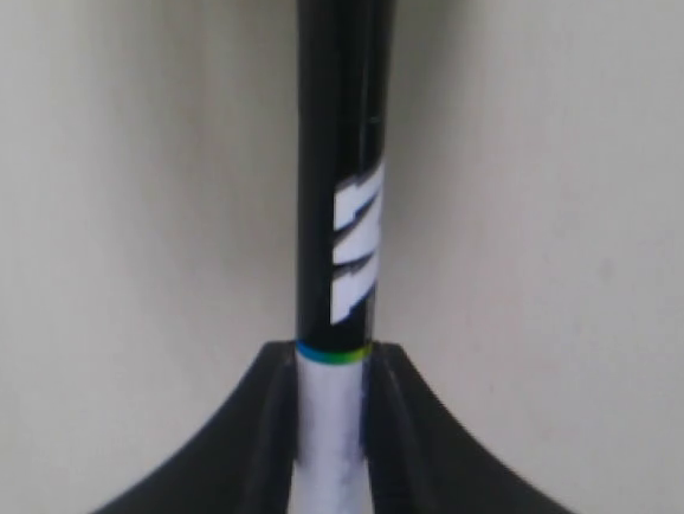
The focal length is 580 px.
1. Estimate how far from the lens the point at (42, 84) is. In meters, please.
0.124 m
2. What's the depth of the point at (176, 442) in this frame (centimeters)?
17.1 cm
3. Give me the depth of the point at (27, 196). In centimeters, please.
13.6 cm
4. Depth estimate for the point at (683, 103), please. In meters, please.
0.123 m
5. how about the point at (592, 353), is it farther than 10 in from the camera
nope
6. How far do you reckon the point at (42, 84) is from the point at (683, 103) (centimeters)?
13.6 cm
